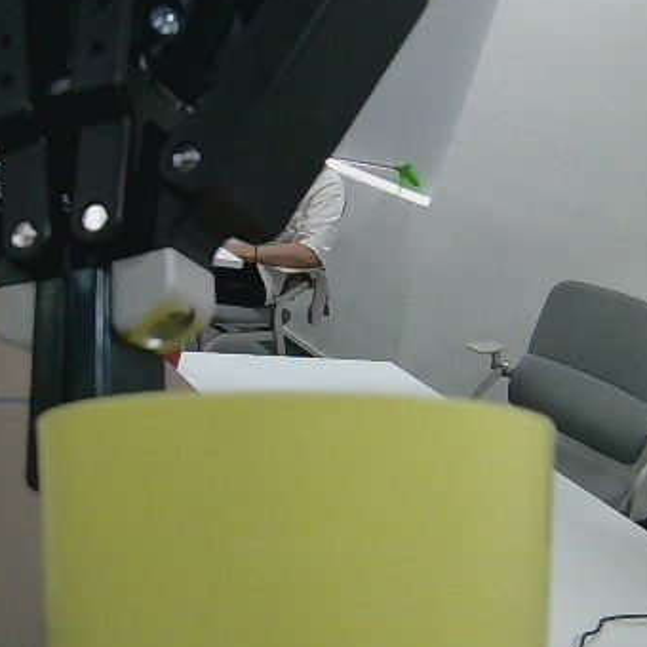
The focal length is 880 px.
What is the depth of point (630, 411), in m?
2.38
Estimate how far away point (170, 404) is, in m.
0.11
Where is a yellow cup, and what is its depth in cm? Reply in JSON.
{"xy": [286, 569], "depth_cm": 10.5}
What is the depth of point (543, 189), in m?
2.83
